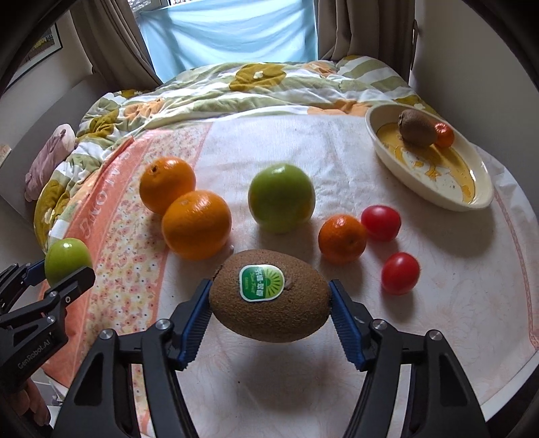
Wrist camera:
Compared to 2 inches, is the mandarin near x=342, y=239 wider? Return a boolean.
False

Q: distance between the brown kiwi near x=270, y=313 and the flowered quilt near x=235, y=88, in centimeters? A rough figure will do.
They're about 90 centimeters apart.

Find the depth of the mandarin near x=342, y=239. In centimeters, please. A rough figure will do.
I'd say 14 centimeters.

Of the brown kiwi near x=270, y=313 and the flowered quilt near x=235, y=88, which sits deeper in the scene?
The more distant is the flowered quilt.

